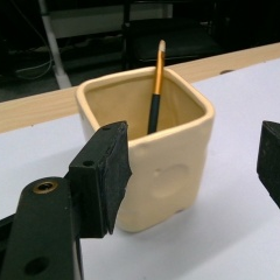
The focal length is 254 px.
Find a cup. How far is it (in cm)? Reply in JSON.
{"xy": [165, 158], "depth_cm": 16.5}
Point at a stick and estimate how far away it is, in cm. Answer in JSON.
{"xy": [156, 95], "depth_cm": 20.6}
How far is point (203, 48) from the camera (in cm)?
105.5
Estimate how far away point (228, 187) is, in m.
0.262
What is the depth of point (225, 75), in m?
0.433
